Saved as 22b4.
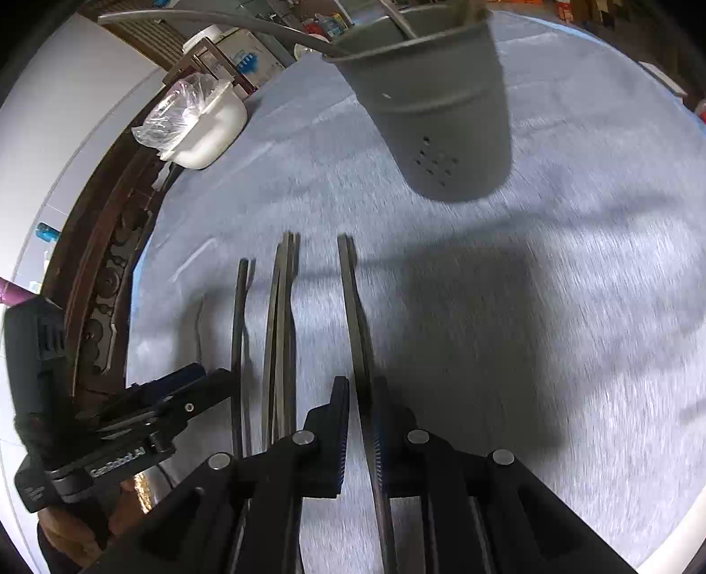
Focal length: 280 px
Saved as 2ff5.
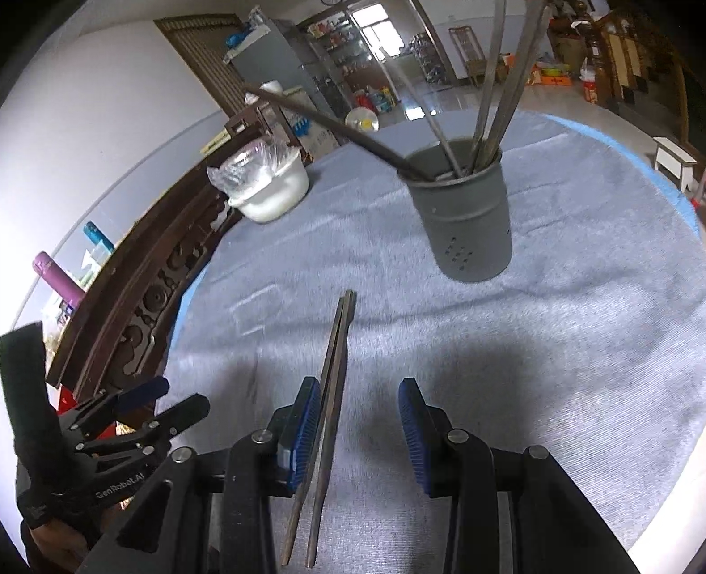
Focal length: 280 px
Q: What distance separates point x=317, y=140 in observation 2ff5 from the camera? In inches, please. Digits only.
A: 80.7
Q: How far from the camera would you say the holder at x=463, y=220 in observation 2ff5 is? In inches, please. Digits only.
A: 6.8
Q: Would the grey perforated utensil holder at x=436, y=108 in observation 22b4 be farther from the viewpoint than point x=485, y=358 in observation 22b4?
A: No
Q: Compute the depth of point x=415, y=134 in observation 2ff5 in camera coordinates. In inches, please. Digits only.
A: 19.9
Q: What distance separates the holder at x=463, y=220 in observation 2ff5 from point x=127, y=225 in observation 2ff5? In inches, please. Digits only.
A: 65.0
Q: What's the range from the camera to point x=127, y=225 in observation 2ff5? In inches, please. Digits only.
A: 43.9
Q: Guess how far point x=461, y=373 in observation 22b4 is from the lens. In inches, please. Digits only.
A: 4.5
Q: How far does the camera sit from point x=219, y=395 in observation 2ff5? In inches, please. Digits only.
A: 10.5
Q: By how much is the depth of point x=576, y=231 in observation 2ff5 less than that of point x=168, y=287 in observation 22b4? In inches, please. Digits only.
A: 4.0
